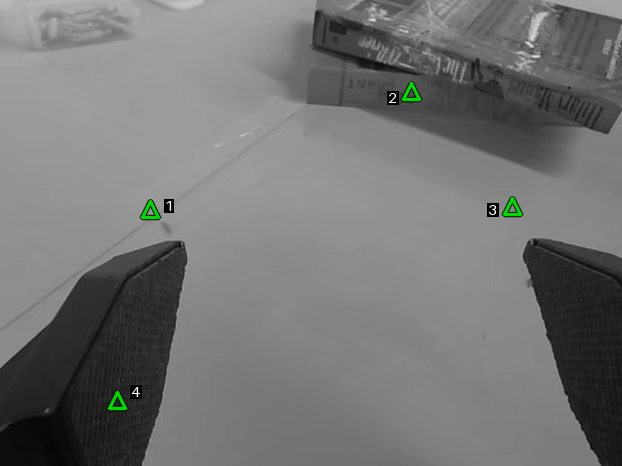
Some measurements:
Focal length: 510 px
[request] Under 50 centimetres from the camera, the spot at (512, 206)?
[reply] Yes
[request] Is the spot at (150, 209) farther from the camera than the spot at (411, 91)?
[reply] No
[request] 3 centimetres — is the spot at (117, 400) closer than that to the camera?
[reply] No
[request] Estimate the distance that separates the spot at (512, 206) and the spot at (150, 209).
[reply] 20.8 centimetres
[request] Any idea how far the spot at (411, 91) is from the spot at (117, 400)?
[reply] 33.2 centimetres
